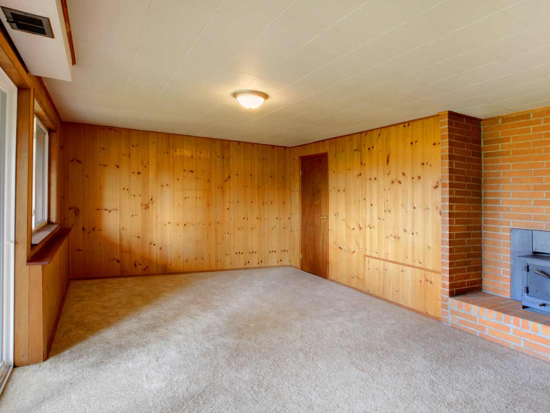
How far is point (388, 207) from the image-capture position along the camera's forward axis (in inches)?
172

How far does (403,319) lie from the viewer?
3.68 metres

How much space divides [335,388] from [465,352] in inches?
54.2

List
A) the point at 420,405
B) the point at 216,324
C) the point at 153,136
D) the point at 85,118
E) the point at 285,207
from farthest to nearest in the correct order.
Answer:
the point at 285,207 > the point at 153,136 > the point at 85,118 > the point at 216,324 > the point at 420,405

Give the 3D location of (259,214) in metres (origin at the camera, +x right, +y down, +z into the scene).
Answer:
(-0.29, 0.15, 6.18)

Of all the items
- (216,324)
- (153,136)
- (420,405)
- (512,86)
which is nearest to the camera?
(420,405)

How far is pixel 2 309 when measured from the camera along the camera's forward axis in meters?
2.39

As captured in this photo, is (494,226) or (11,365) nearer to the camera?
(11,365)

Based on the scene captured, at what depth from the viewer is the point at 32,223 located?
300 cm

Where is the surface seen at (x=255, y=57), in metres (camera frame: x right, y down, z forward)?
(-0.14, -1.06, 2.38)

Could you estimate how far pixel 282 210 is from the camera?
639cm

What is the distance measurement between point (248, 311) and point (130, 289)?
1767 millimetres

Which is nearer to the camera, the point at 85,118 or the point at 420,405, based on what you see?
the point at 420,405

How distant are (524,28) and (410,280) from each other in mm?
2852

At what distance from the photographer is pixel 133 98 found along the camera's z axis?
346cm

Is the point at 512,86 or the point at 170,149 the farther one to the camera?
the point at 170,149

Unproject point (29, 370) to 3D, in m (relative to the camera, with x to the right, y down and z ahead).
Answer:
(-1.78, 1.19, 2.42)

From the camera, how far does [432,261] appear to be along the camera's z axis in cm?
382

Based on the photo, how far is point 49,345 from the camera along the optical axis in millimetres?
2774

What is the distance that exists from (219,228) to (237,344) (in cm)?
305

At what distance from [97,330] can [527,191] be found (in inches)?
177

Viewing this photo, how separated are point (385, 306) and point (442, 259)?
0.92 meters

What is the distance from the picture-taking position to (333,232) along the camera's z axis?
544 centimetres
